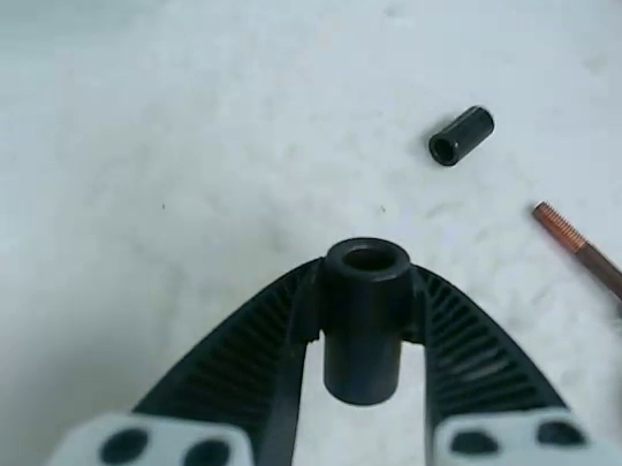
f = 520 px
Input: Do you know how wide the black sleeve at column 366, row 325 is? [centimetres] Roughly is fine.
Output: 2 cm
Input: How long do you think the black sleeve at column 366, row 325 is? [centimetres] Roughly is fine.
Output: 4 cm
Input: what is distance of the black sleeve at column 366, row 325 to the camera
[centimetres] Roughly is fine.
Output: 12 cm
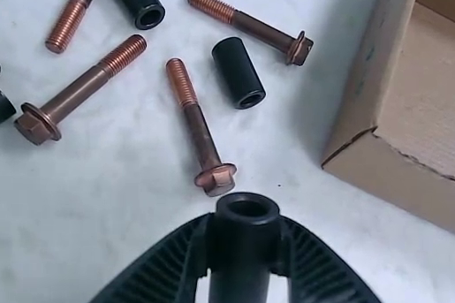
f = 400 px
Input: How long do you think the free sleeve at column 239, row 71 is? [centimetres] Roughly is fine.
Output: 4 cm
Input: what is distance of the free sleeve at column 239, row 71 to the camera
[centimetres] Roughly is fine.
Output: 20 cm
